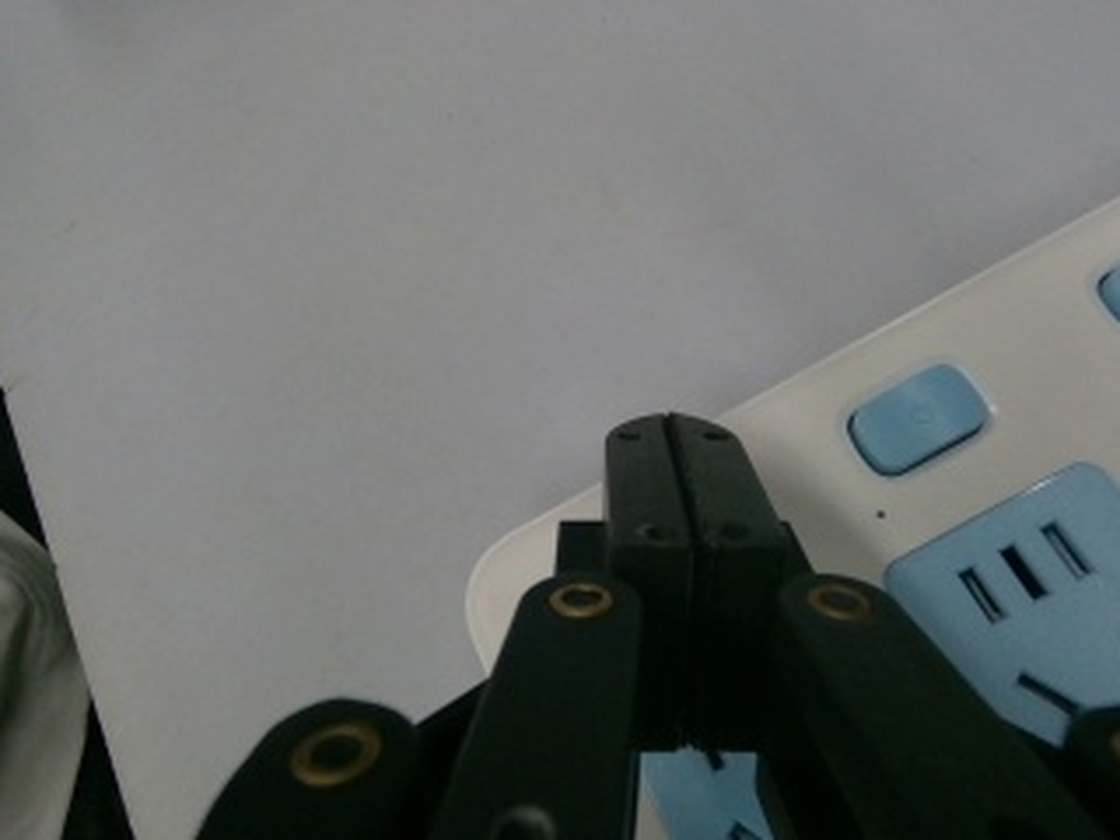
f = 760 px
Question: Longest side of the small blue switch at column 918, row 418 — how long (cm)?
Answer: 1.8 cm

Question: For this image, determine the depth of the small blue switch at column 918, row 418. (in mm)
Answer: 110 mm

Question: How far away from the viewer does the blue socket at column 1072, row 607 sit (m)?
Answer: 0.099 m

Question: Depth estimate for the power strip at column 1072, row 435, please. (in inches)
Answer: 4.1 in

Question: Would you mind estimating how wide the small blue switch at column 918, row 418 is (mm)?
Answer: 12 mm

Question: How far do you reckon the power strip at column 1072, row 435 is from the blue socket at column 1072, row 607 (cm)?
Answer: 2.4 cm

